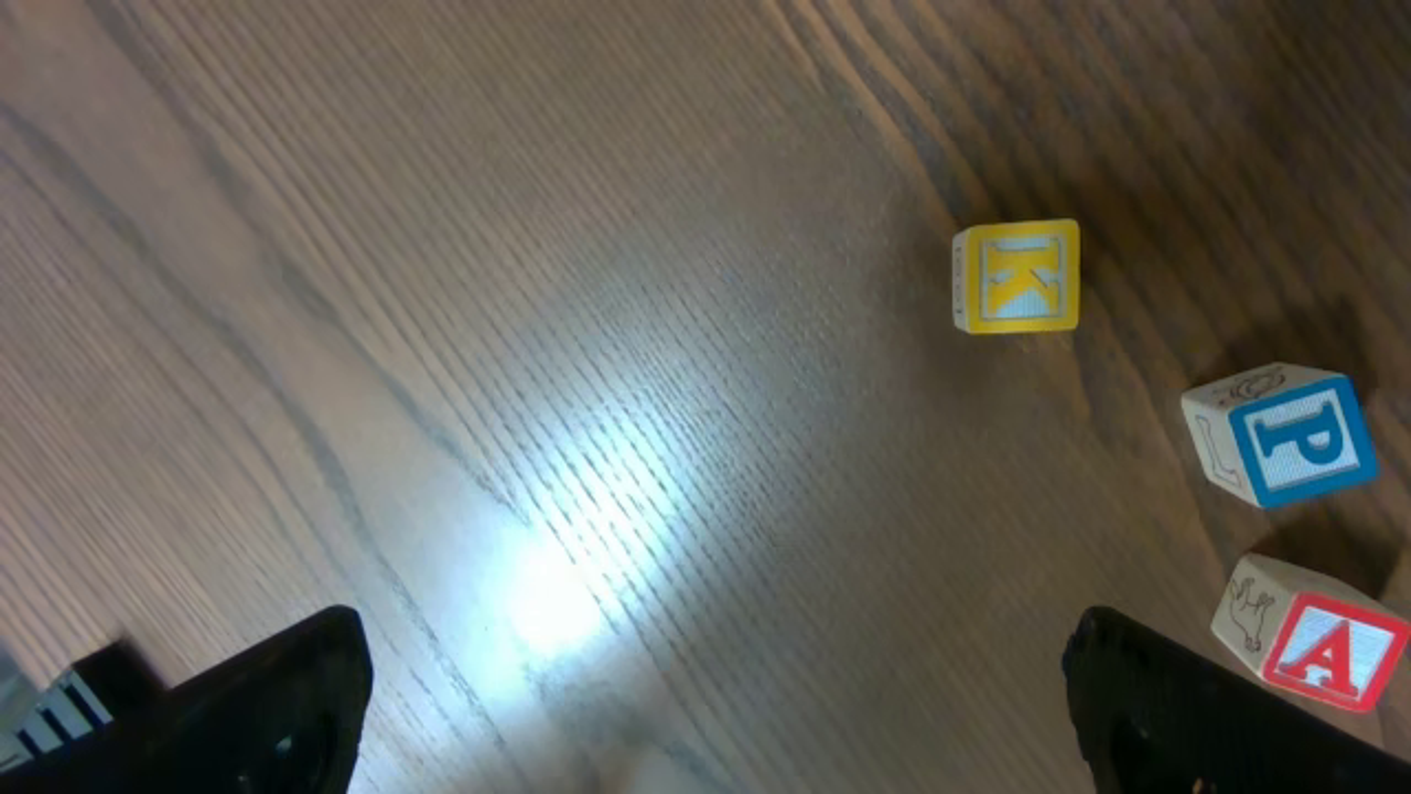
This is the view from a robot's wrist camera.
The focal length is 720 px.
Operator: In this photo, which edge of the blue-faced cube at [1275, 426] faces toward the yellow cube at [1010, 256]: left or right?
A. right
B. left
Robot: B. left
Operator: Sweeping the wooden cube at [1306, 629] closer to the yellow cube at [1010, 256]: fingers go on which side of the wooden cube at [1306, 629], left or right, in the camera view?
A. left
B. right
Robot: B. right
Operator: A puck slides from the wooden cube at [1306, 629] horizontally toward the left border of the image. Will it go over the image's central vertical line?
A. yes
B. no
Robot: A. yes
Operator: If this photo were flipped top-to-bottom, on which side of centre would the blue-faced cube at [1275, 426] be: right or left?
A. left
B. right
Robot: B. right
